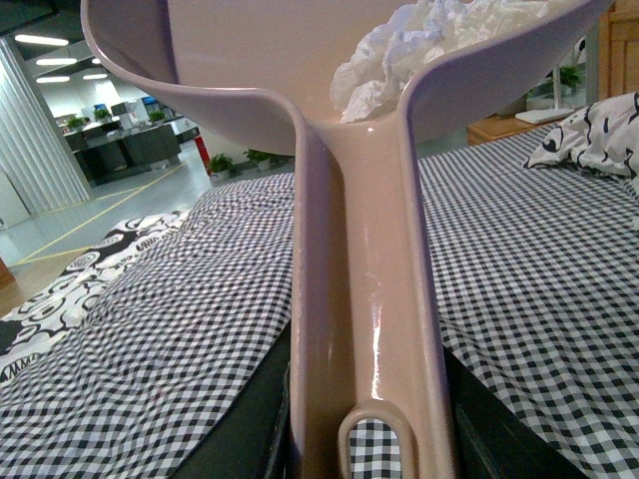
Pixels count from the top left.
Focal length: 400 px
1. What is the depth value of the pinkish-beige plastic dustpan at (365, 298) in mm?
About 97mm.
2. Measure how much further back the spot at (637, 214) is relative to the spot at (330, 342). In mm, please.
About 680mm.
3. What depth does the camera see the spot at (299, 273) at in mm?
About 88mm.
4. What's the depth to the spot at (307, 206) in mm?
About 97mm.
5. Tell me the distance from the camera to the spot at (113, 40). In mm, please.
About 172mm.
6. Which of the spot at (585, 401) and the spot at (484, 234) is at the greater distance from the camera?
The spot at (484, 234).
7. I want to know how far the spot at (585, 401) is from the spot at (307, 206). In mm, please.
About 72mm.
